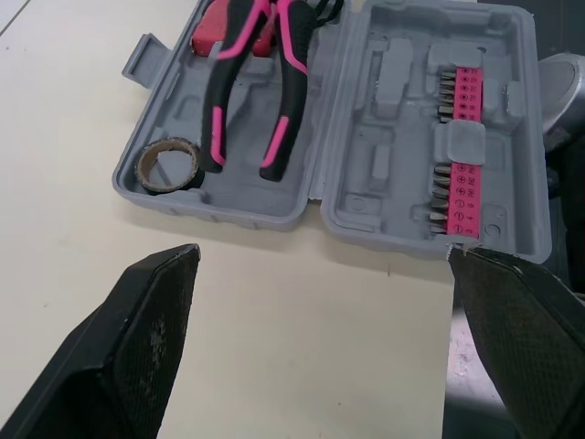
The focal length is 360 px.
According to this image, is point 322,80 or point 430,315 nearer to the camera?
point 430,315

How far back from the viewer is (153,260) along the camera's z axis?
0.261 feet

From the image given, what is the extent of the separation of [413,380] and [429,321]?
3.2cm

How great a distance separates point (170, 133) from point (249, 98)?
61mm

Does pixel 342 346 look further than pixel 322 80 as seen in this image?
No

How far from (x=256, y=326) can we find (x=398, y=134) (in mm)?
150

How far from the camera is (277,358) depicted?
19.2cm

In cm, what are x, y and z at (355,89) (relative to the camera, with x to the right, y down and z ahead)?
(4.0, -8.5, 23.5)

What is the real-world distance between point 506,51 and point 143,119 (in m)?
0.254

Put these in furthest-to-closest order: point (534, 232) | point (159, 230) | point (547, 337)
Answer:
1. point (159, 230)
2. point (534, 232)
3. point (547, 337)

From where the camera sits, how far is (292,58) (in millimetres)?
183

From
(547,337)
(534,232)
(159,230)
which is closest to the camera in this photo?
(547,337)

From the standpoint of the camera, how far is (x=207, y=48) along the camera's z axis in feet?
0.883

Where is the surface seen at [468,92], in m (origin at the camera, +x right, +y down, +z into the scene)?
(0.111, -0.080, 0.225)

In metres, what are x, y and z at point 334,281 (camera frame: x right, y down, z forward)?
(0.023, 0.036, 0.206)

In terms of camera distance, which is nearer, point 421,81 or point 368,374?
point 368,374

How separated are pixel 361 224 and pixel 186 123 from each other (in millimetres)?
142

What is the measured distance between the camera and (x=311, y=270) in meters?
0.210

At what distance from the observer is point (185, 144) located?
0.758ft

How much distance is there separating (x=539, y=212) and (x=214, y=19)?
255 mm

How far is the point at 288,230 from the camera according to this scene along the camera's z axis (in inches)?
8.42

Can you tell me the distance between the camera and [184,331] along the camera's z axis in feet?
0.285

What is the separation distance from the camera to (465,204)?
0.196 metres
